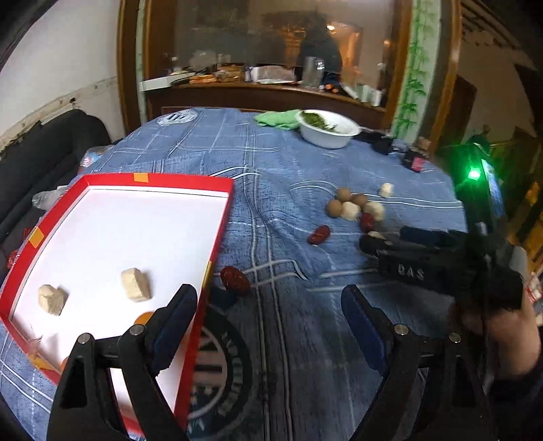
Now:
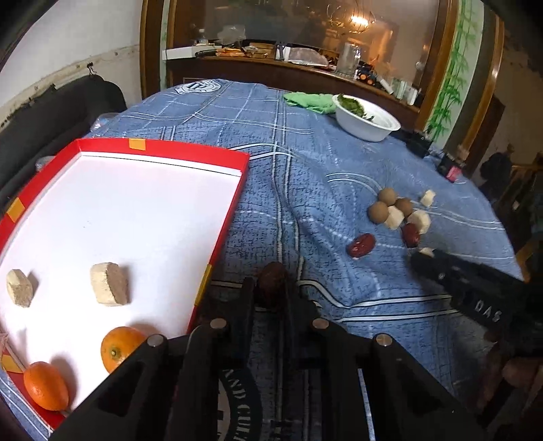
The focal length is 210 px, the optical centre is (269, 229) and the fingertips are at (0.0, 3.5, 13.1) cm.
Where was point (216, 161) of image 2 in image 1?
[207, 187]
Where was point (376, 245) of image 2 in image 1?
[333, 234]
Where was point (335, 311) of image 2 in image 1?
[300, 283]
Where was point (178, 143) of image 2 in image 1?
[175, 175]
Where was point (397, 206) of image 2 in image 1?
[353, 200]
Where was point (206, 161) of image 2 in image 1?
[199, 187]
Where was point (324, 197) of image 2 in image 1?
[284, 202]
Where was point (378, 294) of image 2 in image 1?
[332, 268]
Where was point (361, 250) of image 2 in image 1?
[318, 238]
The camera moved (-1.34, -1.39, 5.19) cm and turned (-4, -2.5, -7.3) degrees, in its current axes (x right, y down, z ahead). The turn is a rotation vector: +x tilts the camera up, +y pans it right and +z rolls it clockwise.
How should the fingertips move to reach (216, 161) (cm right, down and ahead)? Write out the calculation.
Same point in image 1: (207, 187)
Lens distortion: small
Without the rotation = (207, 187) rotated by (4, 2.5, 7.3) degrees = (223, 165)
Parallax in x = 223 − 216 = 7 px, too small to triangulate
Depth ≈ 18.6 cm
Right of the camera ≈ -5.0 cm
Down from the camera ≈ -6.3 cm
From the fingertips = (right, down, depth) − fingertips = (-5.0, -6.3, 18.6) − (0.0, 3.5, 13.1) = (-5.0, -9.8, 5.5) cm
Is that point where the fingertips would close? no
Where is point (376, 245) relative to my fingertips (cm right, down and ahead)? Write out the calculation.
Same point in image 1: (333, 234)
Lens distortion: too large to triangulate
Depth ≈ 16.3 cm
Right of the camera ≈ 9.2 cm
Down from the camera ≈ 1.4 cm
From the fingertips = (right, down, depth) − fingertips = (9.2, 1.4, 16.3) − (0.0, 3.5, 13.1) = (9.2, -2.1, 3.2) cm
Is that point where the fingertips would close? no
